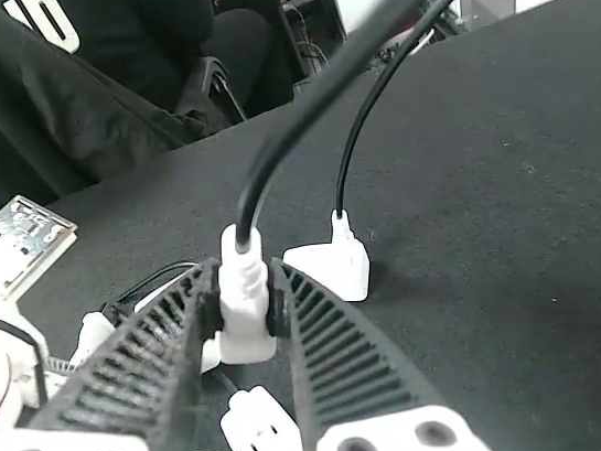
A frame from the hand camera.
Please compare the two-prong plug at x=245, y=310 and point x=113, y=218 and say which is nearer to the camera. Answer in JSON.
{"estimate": "two-prong plug at x=245, y=310"}
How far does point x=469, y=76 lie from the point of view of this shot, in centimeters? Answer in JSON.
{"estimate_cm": 36.2}
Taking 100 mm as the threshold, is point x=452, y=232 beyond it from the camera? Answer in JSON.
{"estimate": true}
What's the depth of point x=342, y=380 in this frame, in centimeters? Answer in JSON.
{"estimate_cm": 9.3}
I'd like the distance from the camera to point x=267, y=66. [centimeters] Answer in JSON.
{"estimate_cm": 118.2}
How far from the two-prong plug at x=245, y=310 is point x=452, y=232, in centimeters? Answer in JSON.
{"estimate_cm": 19.0}
